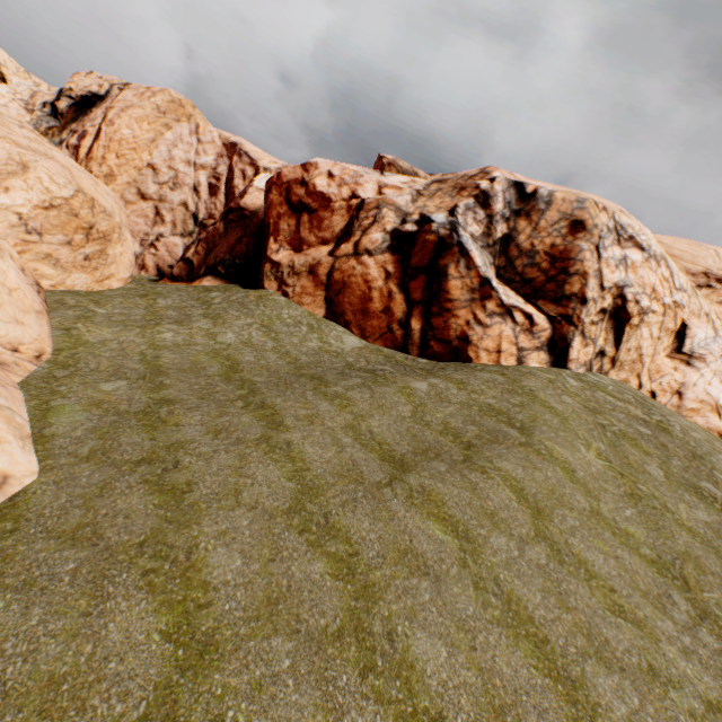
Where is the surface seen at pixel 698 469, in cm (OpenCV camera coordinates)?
(1495, 482, 1597)

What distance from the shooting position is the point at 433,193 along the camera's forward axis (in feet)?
86.0

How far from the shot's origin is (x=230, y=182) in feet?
160

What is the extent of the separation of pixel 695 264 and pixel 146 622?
5099 centimetres

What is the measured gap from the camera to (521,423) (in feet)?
50.4

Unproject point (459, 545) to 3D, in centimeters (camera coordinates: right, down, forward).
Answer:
(246, 459, 899)

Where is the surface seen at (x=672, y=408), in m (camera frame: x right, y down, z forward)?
(22.79, 3.50, 26.38)

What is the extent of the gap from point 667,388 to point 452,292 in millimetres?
18339

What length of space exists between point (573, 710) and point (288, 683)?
512 cm

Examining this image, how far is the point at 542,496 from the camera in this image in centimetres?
1148

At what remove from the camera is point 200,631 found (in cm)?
599

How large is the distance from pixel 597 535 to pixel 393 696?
8.24m

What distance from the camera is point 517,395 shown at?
17.5m

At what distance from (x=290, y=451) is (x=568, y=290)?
20.1 metres

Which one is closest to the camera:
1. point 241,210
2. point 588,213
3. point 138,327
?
point 138,327

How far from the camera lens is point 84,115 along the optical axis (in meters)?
60.6

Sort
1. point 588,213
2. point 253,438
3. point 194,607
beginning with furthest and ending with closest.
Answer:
point 588,213
point 253,438
point 194,607

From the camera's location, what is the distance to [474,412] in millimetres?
15758

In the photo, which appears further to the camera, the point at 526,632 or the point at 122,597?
the point at 526,632

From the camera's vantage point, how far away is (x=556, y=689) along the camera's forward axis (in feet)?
21.8

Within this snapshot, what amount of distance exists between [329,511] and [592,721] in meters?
6.16

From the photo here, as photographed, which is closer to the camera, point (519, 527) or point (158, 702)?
point (158, 702)

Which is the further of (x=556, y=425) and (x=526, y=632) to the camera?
(x=556, y=425)
